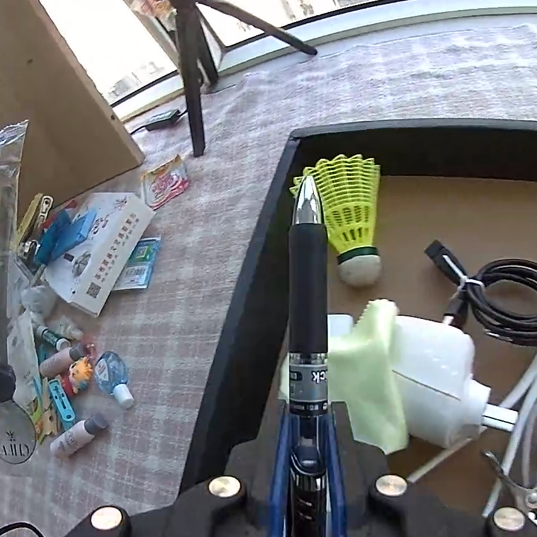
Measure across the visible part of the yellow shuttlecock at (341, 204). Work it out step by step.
Physical size ~ 7.8 cm
Endpoints: (341, 155), (342, 279)
Size in pixels = sqrt((342 - 341)**2 + (279 - 155)**2) = 124 px
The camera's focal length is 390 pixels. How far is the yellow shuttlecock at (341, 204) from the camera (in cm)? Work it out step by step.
Distance = focal length * physical size / size in pixels = 390 * 7.8 / 124 = 24.5 cm
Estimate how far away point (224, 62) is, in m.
0.436
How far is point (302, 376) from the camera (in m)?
0.111
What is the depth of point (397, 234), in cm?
25.6
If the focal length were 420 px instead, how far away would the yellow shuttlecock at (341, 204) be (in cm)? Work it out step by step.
Distance = focal length * physical size / size in pixels = 420 * 7.8 / 124 = 26.4 cm
